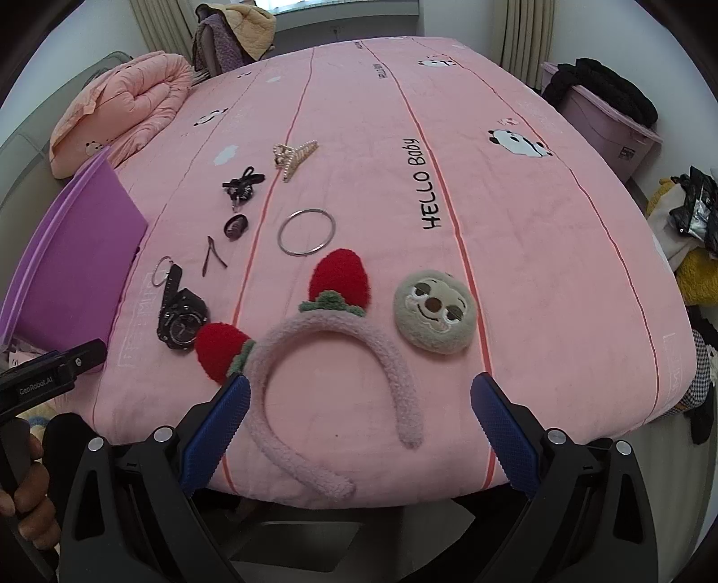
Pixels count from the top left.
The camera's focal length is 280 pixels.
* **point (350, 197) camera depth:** 340 millimeters.
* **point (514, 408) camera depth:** 80 millimeters.
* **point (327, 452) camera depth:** 210 millimeters.
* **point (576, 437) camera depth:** 177 millimeters.
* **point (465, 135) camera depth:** 385 millimeters.
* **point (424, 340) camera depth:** 216 millimeters.
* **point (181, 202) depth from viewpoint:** 411 millimeters.
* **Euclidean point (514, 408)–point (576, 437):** 199 millimeters.
